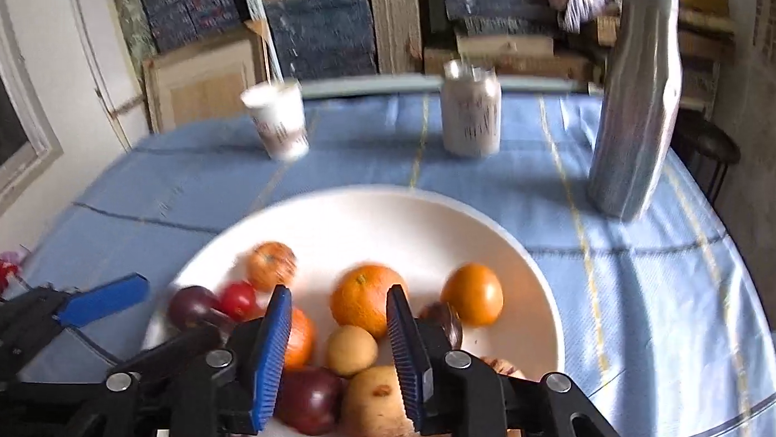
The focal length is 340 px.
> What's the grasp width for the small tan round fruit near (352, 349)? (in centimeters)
2.7 centimeters.
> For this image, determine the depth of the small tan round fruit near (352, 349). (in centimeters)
17.0 centimeters.
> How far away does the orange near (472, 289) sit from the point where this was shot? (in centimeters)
18.0 centimeters.
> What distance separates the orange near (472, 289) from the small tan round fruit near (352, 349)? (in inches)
2.9 inches.
